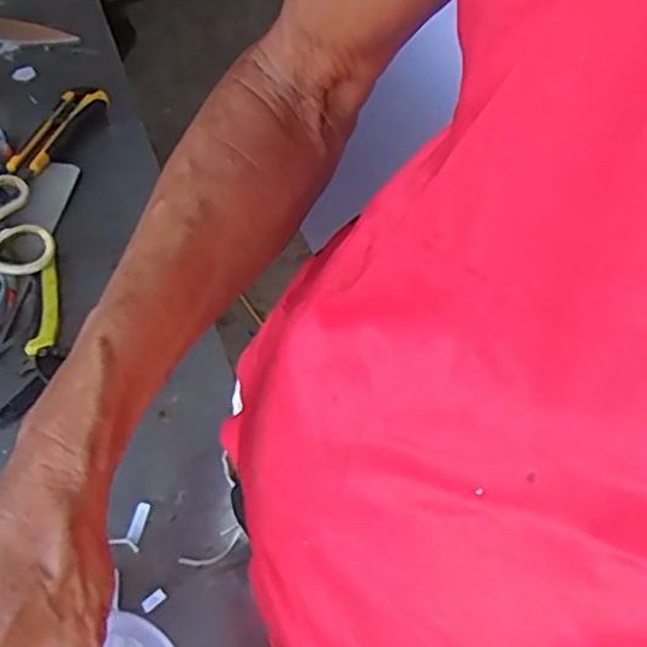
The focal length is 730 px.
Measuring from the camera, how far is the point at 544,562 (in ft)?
0.837

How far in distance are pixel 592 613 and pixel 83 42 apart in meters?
0.757

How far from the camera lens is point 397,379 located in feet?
0.910

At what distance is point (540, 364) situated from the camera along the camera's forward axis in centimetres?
23.3

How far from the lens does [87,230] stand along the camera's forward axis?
618 millimetres

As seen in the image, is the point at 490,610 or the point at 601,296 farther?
the point at 490,610

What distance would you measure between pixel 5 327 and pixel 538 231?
17.80 inches

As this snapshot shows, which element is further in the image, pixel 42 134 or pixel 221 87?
pixel 42 134

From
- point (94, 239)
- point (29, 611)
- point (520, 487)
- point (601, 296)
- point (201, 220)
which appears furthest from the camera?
point (94, 239)

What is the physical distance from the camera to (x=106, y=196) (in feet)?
2.134

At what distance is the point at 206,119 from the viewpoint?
36.6cm

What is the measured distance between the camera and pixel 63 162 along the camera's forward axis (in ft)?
2.105

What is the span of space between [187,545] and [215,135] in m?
0.269

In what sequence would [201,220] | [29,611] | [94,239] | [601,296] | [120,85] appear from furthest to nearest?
[120,85], [94,239], [201,220], [29,611], [601,296]

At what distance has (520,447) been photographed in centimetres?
24.0

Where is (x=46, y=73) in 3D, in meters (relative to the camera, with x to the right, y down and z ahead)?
(-0.300, -0.269, 0.741)

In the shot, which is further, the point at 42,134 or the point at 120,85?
the point at 120,85

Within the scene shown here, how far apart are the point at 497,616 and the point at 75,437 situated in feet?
0.562

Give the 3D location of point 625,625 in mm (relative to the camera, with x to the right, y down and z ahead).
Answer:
(94, 93, 247)

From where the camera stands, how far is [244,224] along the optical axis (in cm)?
36.2

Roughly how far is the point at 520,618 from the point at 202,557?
0.269m

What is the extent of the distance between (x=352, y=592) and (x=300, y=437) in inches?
2.41

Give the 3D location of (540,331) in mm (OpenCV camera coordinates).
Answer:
(66, 1, 230)
